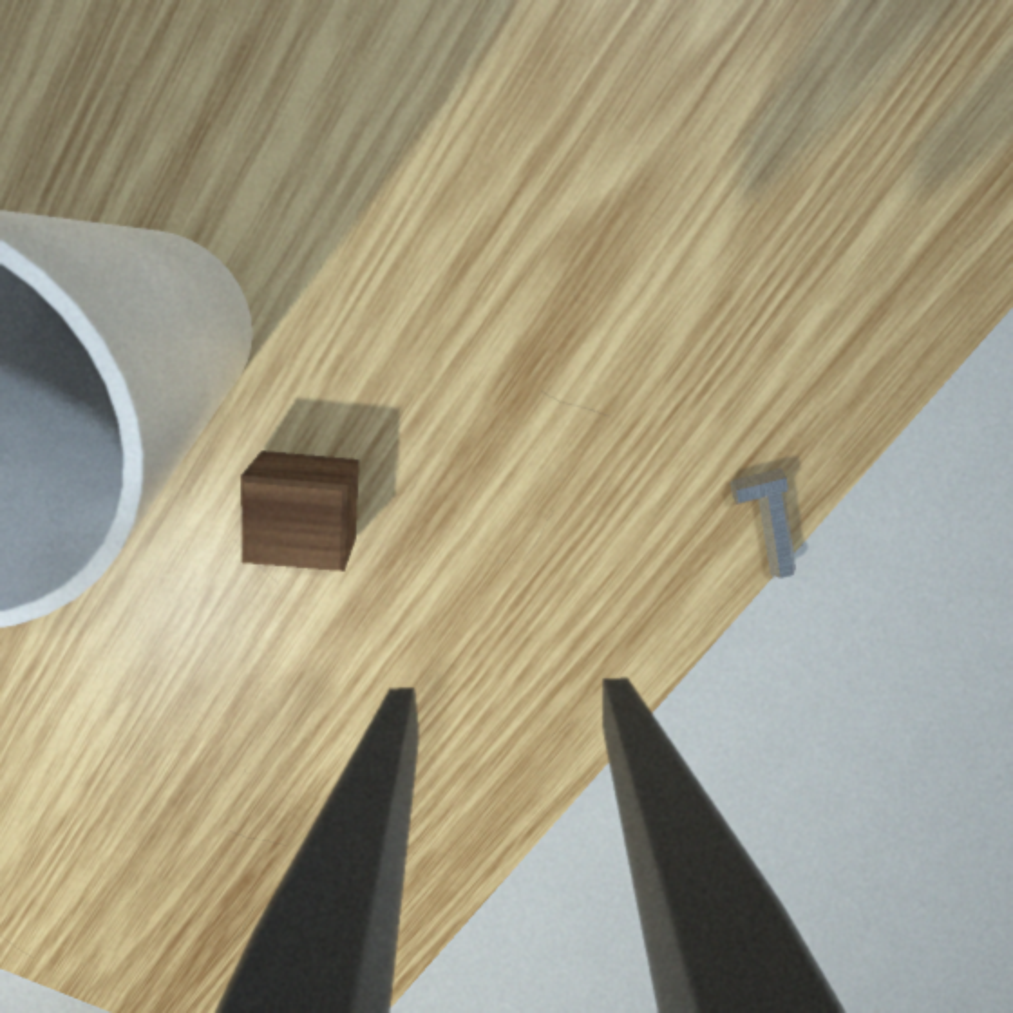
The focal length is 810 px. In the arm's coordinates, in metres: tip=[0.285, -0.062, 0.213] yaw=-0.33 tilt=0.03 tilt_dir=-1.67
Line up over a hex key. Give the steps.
Hex key: pixel (771, 516)
Spot straight below the gripper: (498, 485)
Gap right in the image ≈ 0.085 m
Gap up in the image ≈ -0.012 m
Image right, in the arm's axes = (cos(yaw), sin(yaw)) = (cos(-0.33), sin(-0.33)) = (0.946, -0.324)
Image up, in the arm's axes = (-sin(yaw), cos(yaw)) = (0.324, 0.946)
Move = gap right * image right + gap up * image up = 0.085 * (0.946, -0.324) + (-0.012) * (0.324, 0.946) = (0.077, -0.039) m
Goal = tip + move = (0.285, -0.062) + (0.077, -0.039) = (0.362, -0.101) m
Length of the move = sqrt(0.077^2 + (-0.039)^2) = 0.086 m
Lined up before moving (within 0.02 m)? 0.086 >= 0.02, so no
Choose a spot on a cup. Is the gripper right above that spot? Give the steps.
Cup: pixel (58, 402)
Spot straight below the gripper: (498, 485)
Gap right in the image ≈ -0.115 m
Gap up in the image ≈ 0.039 m
Image right, in the arm's axes = (cos(yaw), sin(yaw)) = (cos(-0.33), sin(-0.33)) = (0.946, -0.324)
Image up, in the arm's axes = (-sin(yaw), cos(yaw)) = (0.324, 0.946)
Move = gap right * image right + gap up * image up = -0.115 * (0.946, -0.324) + 0.039 * (0.324, 0.946) = (-0.096, 0.074) m
Goal = tip + move = (0.285, -0.062) + (-0.096, 0.074) = (0.189, 0.012) m
Length of the move = sqrt((-0.096)^2 + 0.074^2) = 0.121 m
Lined up (within 0.02 m)? 0.121 >= 0.02, so no
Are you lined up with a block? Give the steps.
Block: pixel (299, 511)
Spot straight below the gripper: (498, 485)
Gap right in the image ≈ -0.057 m
Gap up in the image ≈ 0.005 m (measured in the arm's xy plane; from this camera angle, the point appears below the landing spot)
Image right, in the arm's axes = (cos(yaw), sin(yaw)) = (cos(-0.33), sin(-0.33)) = (0.946, -0.324)
Image up, in the arm's axes = (-sin(yaw), cos(yaw)) = (0.324, 0.946)
Move = gap right * image right + gap up * image up = -0.057 * (0.946, -0.324) + 0.005 * (0.324, 0.946) = (-0.052, 0.023) m
Goal = tip + move = (0.285, -0.062) + (-0.052, 0.023) = (0.233, -0.039) m
Length of the move = sqrt((-0.052)^2 + 0.023^2) = 0.057 m
Lined up (within 0.02 m)? 0.057 >= 0.02, so no
